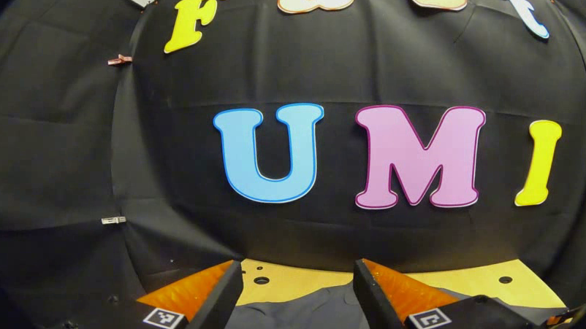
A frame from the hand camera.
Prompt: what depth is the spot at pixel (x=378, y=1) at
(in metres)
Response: 0.490 metres

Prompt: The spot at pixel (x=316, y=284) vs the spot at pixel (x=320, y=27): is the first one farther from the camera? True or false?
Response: true

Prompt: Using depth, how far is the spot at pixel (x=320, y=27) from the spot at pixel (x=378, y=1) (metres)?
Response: 0.205 metres

